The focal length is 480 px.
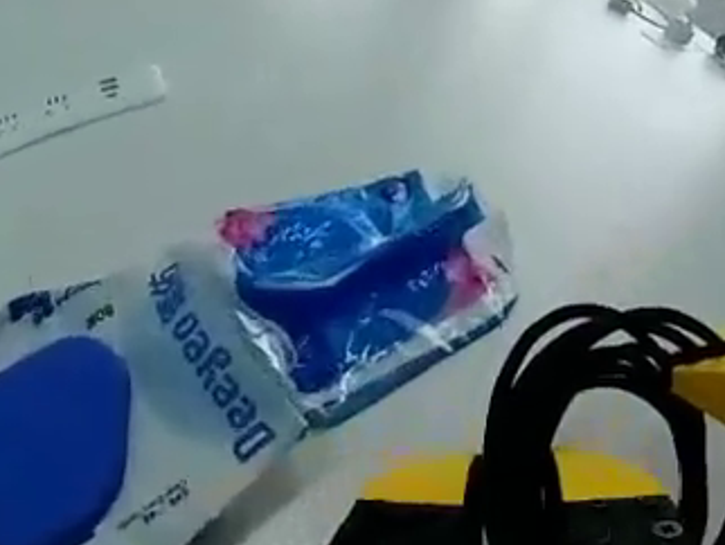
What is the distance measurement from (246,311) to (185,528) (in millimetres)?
84

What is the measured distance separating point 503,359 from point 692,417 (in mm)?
102

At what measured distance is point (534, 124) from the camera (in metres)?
0.37

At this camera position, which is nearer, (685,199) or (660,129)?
(685,199)

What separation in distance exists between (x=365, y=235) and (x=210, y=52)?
22.3 centimetres

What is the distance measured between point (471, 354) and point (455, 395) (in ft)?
0.08

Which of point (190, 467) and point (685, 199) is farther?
point (685, 199)

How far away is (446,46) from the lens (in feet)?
1.40

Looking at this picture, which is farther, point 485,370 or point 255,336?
point 485,370

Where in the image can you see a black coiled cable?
[579,429]

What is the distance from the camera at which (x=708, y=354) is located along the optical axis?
11.7 centimetres

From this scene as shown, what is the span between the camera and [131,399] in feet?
0.53

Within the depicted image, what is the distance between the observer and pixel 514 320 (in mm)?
238

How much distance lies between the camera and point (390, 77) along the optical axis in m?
0.36

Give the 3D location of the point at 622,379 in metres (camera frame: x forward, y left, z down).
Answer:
(0.134, -0.082, 0.036)

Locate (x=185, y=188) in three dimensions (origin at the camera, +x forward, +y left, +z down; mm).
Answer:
(249, 101, -43)

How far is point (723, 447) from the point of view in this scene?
0.20m

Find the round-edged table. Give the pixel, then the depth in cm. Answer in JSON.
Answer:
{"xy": [455, 68], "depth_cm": 40.0}

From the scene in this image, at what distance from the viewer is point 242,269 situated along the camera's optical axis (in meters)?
0.19
